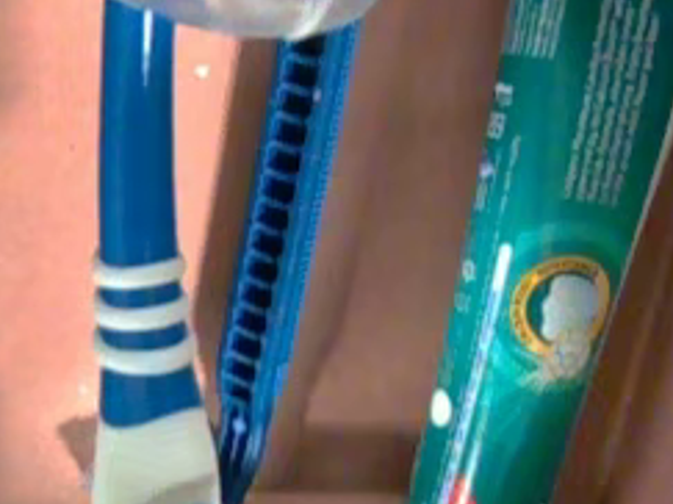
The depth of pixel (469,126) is 154 millimeters.
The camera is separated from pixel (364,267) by 158 millimeters.
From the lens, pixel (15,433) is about 162 millimeters away.
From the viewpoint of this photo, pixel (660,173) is 157 millimeters away.
